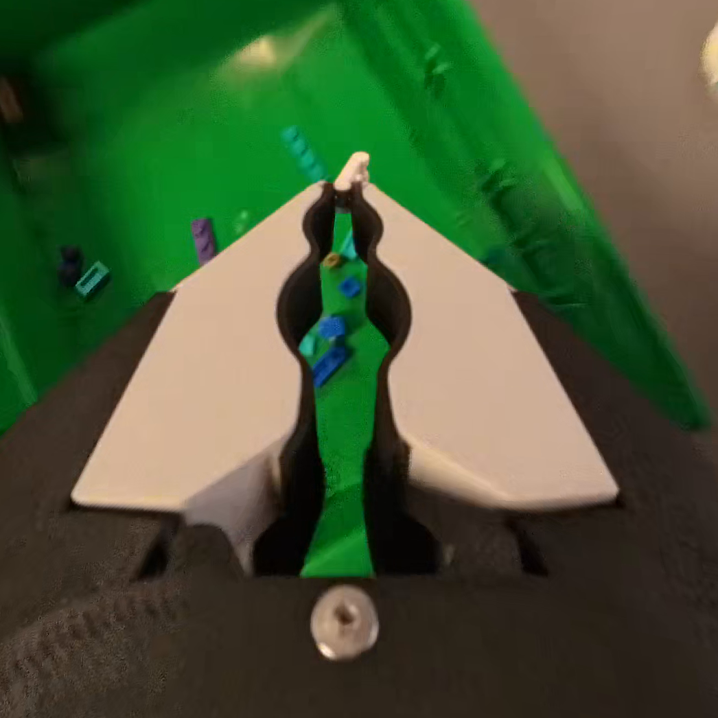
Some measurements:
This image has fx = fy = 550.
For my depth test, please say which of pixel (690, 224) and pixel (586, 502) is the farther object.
Pixel (690, 224)

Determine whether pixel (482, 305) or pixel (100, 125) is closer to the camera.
Pixel (482, 305)

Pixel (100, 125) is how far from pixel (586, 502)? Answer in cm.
About 27.9 centimeters

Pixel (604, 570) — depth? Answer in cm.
About 6.4 centimeters

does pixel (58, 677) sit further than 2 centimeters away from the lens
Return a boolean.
True

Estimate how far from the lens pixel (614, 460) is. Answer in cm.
About 7.3 centimeters

